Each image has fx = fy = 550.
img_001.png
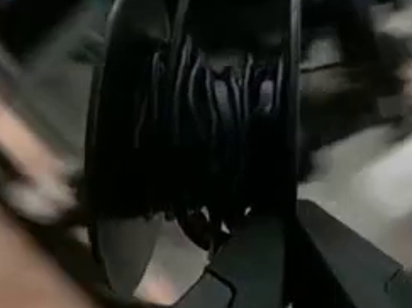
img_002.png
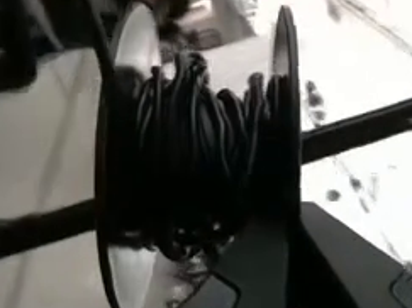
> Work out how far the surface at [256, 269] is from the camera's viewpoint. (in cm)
7.5
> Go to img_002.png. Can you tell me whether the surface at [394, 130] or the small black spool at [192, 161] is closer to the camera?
small black spool at [192, 161]
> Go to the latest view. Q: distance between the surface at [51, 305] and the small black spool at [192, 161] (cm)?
366.6
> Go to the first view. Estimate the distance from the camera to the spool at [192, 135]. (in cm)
11.2
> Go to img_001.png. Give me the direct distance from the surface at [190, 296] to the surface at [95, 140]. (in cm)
5.1
